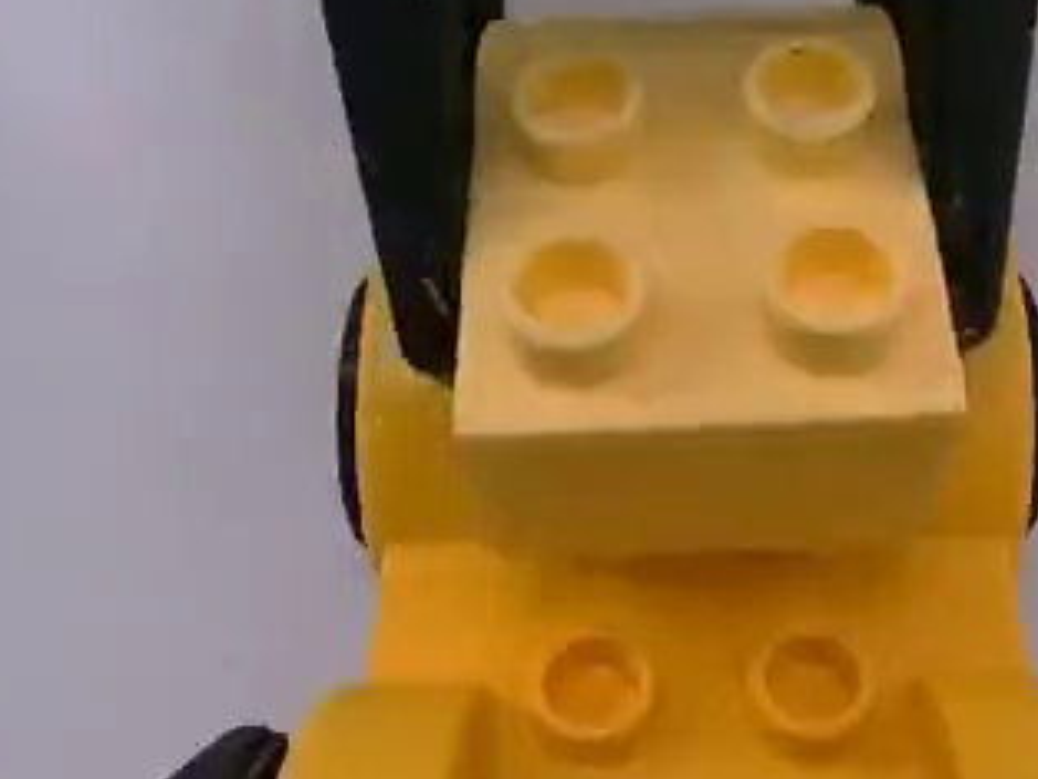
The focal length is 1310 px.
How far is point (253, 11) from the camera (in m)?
0.19
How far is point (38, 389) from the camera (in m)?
0.14
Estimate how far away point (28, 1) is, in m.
0.19
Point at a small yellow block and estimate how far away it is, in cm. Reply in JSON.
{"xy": [704, 346], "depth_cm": 8.8}
